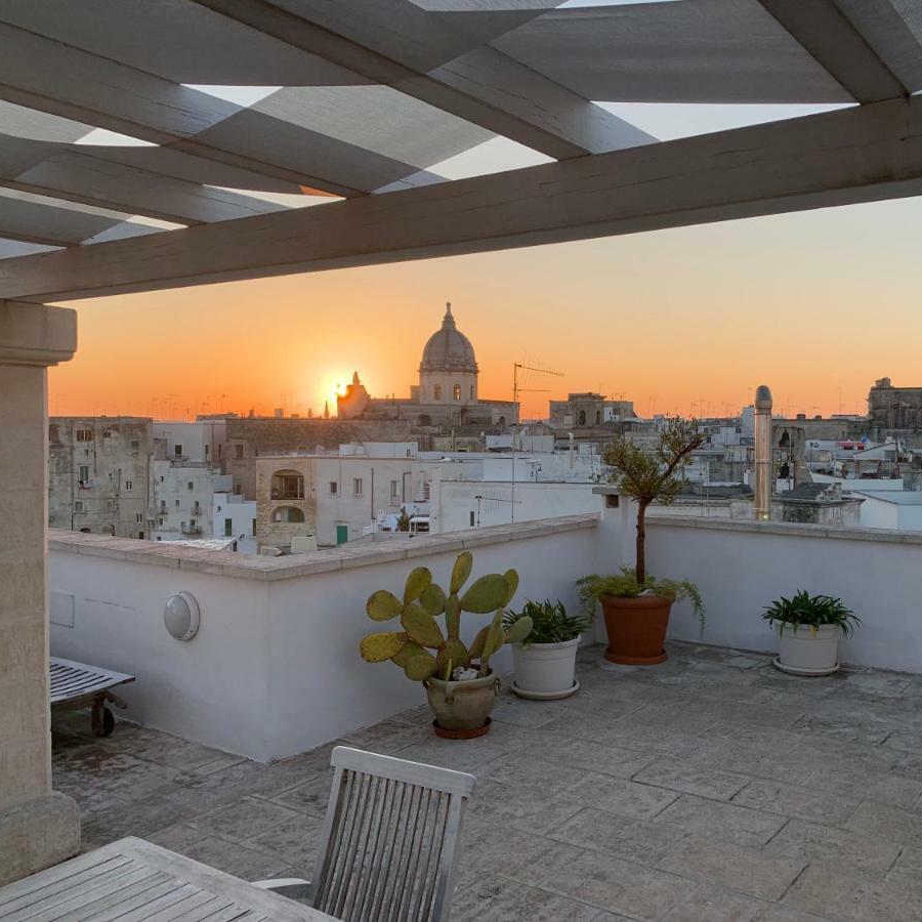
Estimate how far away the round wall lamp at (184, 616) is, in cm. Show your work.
Endpoints: (182, 591), (182, 642)
Real size ≈ 25.0 cm
Size in pixels = 642 - 591 = 51 px
Focal length ≈ 900 px
Distance = focal length × real size / size in pixels = 900 × 25.0 / 51 = 441.2 cm
